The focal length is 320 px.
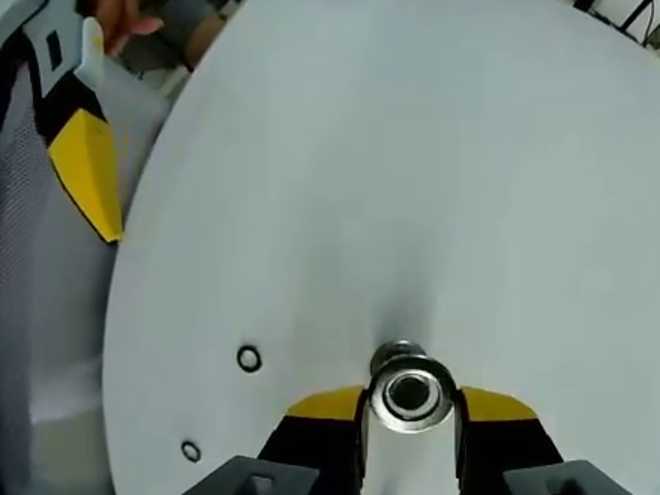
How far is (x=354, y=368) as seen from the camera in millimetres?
187

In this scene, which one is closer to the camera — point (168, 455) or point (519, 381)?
point (519, 381)

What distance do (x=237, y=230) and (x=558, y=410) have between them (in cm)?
26.0

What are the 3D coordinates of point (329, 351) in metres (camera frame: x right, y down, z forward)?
(-0.002, 0.065, 0.192)

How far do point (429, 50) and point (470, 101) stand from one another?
6.2cm

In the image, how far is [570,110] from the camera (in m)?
0.196

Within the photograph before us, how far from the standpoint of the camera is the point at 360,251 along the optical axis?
0.656 feet

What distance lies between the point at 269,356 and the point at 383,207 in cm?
12.2

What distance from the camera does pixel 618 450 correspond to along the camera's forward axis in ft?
0.453

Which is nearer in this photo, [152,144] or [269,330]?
[269,330]

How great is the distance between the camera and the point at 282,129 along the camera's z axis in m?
0.225

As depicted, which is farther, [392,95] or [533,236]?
[392,95]

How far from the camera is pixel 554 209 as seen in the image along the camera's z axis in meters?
0.185

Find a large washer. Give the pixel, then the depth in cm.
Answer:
(411, 390), 11.7 cm

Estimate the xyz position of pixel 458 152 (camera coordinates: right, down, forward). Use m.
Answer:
(0.087, -0.068, 0.203)

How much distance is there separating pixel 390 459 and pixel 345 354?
3.10 inches

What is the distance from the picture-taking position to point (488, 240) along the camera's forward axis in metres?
0.189

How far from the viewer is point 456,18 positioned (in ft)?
0.748
